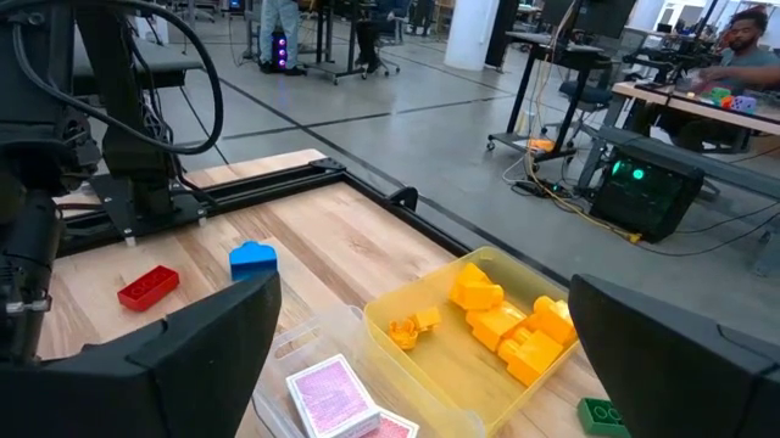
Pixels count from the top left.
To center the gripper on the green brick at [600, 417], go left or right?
For the green brick at [600, 417], it's right.
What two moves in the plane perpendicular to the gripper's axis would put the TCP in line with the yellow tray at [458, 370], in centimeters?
It's 7.3 centimeters to the right and 28.7 centimeters down in the gripper's frame.
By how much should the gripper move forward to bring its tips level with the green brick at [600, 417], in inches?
It's 9.1 inches.
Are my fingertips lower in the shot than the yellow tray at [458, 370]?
No.
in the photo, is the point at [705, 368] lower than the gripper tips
Yes.
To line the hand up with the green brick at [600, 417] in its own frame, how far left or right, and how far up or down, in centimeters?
The sideways and vertical offset from the gripper's axis to the green brick at [600, 417] is 21.9 centimeters to the right and 29.8 centimeters down.
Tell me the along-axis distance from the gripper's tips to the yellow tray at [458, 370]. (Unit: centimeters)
About 29.4 centimeters.
